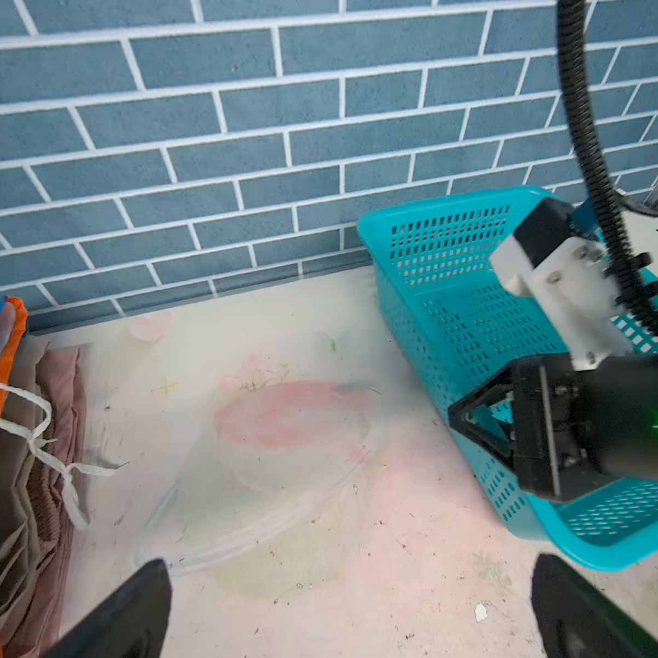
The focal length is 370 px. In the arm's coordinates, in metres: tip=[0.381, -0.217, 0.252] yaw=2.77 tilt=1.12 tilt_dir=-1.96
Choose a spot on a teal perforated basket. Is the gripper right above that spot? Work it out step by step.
Teal perforated basket: at (460, 325)
Spot straight below the gripper: (334, 631)
Offset right in the picture ≈ 0.150 m
Offset up in the picture ≈ 0.288 m
Picture right, in the arm's axes = (cos(yaw), sin(yaw)) = (cos(2.77), sin(2.77)) = (-0.932, 0.363)
Picture up, in the arm's axes = (-sin(yaw), cos(yaw)) = (-0.363, -0.932)
Move = offset right × picture right + offset up × picture up = 0.150 × (-0.932, 0.363) + 0.288 × (-0.363, -0.932) = (-0.244, -0.214) m
Target = tip + move = (0.381, -0.217) + (-0.244, -0.214) = (0.137, -0.431) m
Distance to move = √((-0.244)² + (-0.214)²) = 0.325 m
Lined up (within 0.02 m)? 0.325 ≥ 0.02, so no
